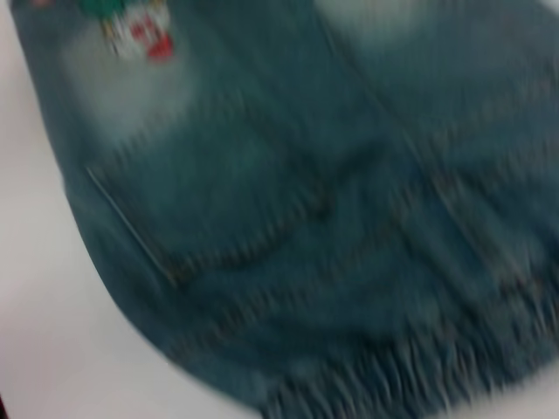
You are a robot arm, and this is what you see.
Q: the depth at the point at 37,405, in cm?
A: Approx. 29.4 centimeters.
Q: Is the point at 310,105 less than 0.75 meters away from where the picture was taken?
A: Yes.
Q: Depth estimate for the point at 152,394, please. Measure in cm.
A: Approx. 28.5 centimeters.
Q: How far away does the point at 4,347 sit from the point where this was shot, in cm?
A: Approx. 31.2 centimeters.
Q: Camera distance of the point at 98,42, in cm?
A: Approx. 42.1 centimeters.
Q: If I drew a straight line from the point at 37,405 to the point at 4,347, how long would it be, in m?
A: Approx. 0.043 meters.
